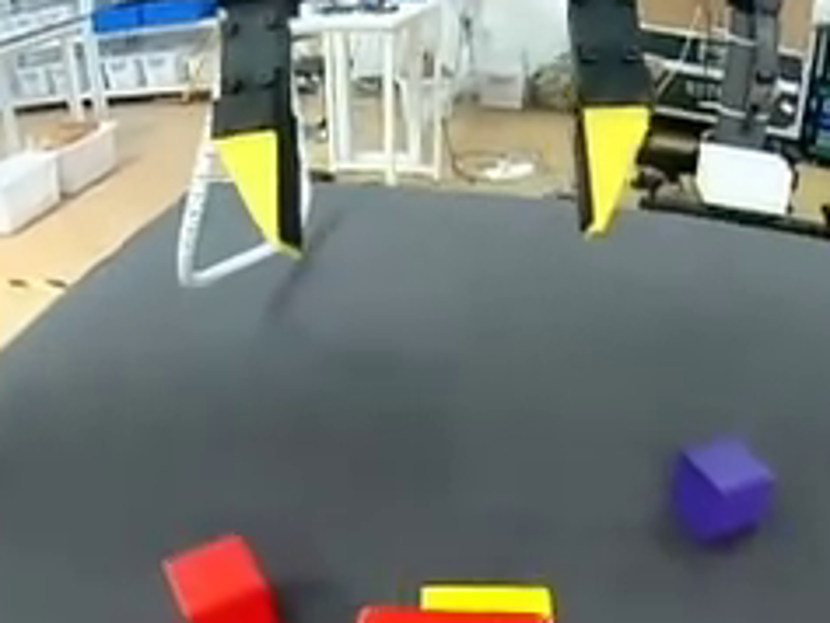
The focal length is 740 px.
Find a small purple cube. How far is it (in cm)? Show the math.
Position in the image: (719, 484)
Edges: (723, 439), (723, 540)
Apparent size = 540 − 439 = 101 px
Real size ≈ 4.4 cm
Distance = focal length × real size ÷ apparent size = 740 × 4.4 ÷ 101 = 32.2 cm
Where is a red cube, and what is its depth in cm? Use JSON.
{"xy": [222, 593], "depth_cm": 24.3}
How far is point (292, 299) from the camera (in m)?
0.463
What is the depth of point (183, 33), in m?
3.848
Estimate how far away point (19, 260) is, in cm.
227.6
